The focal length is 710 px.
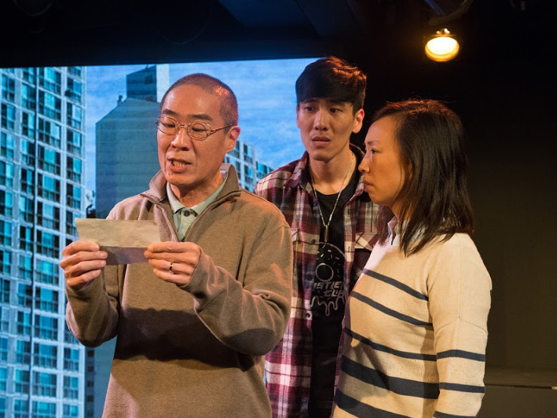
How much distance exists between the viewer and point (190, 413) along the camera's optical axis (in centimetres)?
175

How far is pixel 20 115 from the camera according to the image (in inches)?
186

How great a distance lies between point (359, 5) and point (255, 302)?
2570 millimetres

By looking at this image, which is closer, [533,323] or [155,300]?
[155,300]

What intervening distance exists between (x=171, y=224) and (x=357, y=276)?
919mm

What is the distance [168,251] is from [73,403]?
133 inches

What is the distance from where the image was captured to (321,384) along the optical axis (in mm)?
2643

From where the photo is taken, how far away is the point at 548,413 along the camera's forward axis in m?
3.75

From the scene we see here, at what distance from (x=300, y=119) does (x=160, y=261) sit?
58.0 inches

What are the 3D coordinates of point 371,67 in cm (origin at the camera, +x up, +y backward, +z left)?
(89, -444, -59)

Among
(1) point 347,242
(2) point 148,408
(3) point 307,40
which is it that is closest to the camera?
(2) point 148,408

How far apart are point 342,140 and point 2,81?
2.89m

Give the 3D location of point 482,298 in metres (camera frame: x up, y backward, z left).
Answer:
(-0.22, -1.74, -0.50)

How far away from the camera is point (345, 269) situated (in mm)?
2634

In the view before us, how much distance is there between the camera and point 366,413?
5.97ft

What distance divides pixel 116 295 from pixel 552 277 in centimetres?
334

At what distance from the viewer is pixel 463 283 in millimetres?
1721

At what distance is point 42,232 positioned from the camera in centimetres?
467

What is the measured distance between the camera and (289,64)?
14.4 ft

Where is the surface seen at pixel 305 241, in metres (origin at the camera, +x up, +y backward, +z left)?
(-0.13, -2.73, -0.11)

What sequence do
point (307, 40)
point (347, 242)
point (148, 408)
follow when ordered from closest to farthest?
point (148, 408) < point (347, 242) < point (307, 40)

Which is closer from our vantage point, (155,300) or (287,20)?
(155,300)
